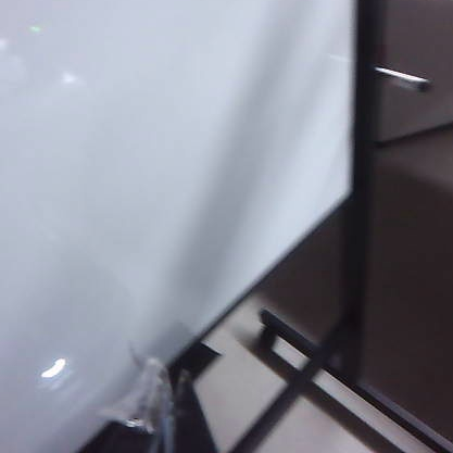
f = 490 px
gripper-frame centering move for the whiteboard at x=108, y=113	left: 7.5 cm, down: 4.7 cm
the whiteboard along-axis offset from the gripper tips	28.6 cm
